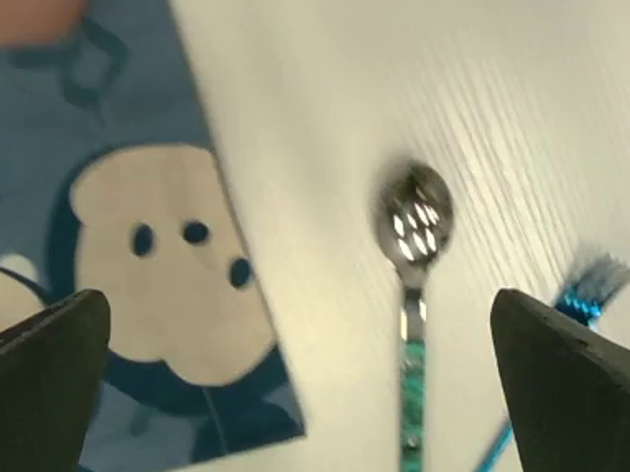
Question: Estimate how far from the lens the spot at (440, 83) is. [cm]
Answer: 33.6 centimetres.

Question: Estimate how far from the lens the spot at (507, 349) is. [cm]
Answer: 14.0 centimetres.

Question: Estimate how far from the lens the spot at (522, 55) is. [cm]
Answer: 33.1 centimetres.

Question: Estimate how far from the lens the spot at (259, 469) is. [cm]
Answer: 38.2 centimetres.

